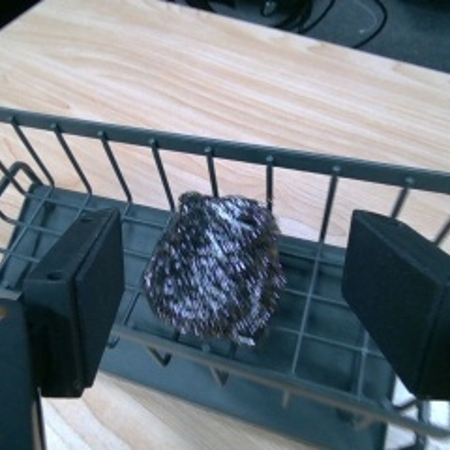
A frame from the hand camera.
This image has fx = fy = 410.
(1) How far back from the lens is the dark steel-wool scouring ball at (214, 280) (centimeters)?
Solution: 14.4 cm
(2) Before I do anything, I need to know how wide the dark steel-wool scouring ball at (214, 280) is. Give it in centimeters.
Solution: 5.2 cm
